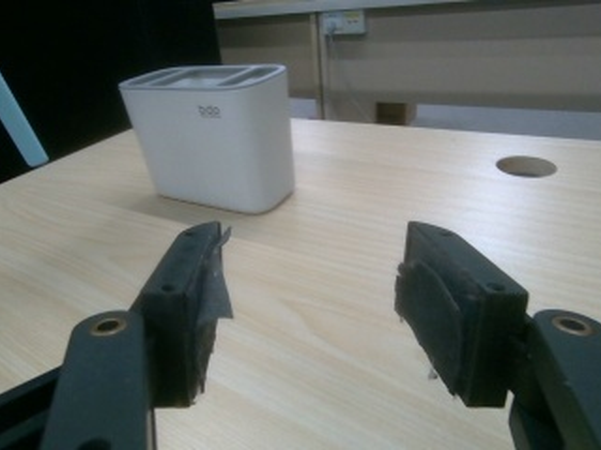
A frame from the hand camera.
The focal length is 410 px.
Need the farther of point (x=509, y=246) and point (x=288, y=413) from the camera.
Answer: Point (x=509, y=246) is deeper.
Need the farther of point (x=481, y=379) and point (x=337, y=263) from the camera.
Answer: Point (x=337, y=263) is deeper.
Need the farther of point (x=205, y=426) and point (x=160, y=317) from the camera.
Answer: Point (x=205, y=426) is deeper.
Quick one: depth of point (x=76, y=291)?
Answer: Around 28.5 cm.
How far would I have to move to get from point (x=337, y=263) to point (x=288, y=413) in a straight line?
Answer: Best guess: 11.8 cm.
